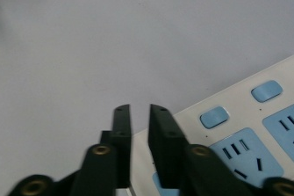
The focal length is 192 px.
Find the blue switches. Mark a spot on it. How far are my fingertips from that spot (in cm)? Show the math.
Where the fingertips would meet: pixel (134, 116), depth ≈ 11.2 cm
Blue switches: pixel (214, 117), depth ≈ 13.6 cm
Ahead = object depth − fingertip depth = 13.6 − 11.2 = 2.4 cm
Right of the fingertips ≈ 5.9 cm
Down from the fingertips ≈ 0.2 cm
Distance = √(ahead² + right² + down²) = √(2.4² + 5.9² + 0.2²) = 6.4 cm
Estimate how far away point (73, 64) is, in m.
0.215
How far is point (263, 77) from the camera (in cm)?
14.0
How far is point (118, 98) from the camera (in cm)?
18.9
